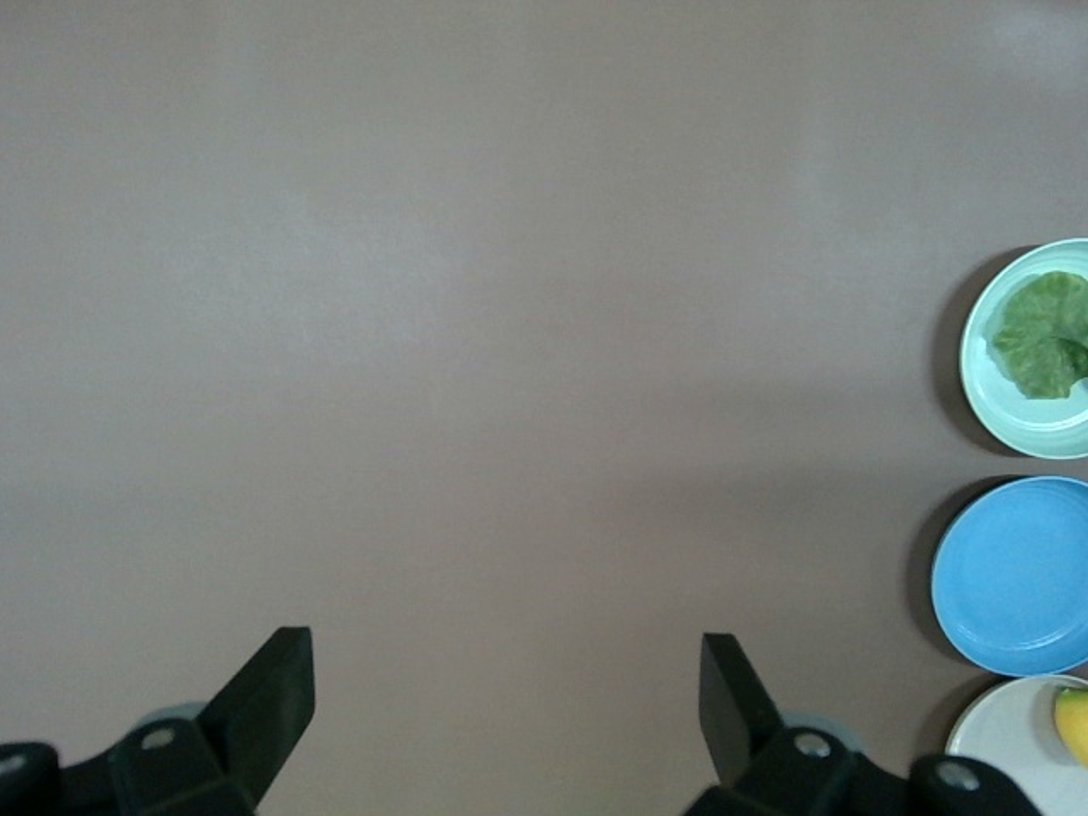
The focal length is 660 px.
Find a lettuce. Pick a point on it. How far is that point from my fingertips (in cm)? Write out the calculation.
Where the fingertips would meet: at (507, 664), depth ≈ 16.4 cm
Lettuce: at (1041, 334), depth ≈ 59.6 cm
Forward = object depth − fingertip depth = 59.6 − 16.4 = 43.2 cm
Right of the fingertips ≈ 45.9 cm
Down from the fingertips ≈ -13.6 cm
Total distance = √(forward² + right² + down²) = √(43.2² + 45.9² + (-13.6)²) = 64.5 cm
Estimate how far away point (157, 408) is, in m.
0.607
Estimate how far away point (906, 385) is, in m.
0.612
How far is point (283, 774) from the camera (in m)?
0.649
